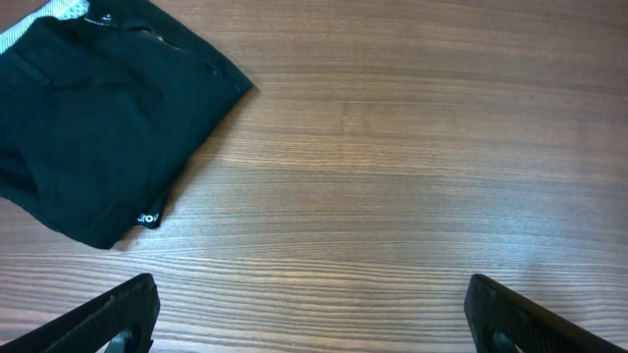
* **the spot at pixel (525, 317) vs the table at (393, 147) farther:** the table at (393, 147)
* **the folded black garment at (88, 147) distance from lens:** 343mm
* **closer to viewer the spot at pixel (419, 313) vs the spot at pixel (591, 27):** the spot at pixel (419, 313)
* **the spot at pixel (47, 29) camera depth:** 325mm
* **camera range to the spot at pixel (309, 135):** 444mm
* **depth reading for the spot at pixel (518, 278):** 431mm
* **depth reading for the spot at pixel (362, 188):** 435mm
